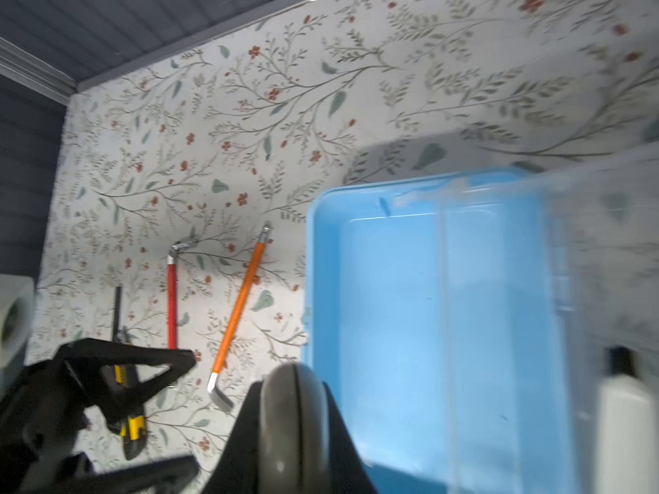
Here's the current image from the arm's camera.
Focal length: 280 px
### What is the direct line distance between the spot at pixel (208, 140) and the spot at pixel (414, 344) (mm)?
354 millimetres

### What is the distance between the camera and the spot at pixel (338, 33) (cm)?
32.5 centimetres

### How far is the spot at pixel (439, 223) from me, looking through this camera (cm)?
26.7 centimetres

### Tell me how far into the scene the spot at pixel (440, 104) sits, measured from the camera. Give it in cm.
28.0 centimetres

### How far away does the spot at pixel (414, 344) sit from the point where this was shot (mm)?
263 millimetres

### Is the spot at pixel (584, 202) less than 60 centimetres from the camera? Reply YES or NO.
YES

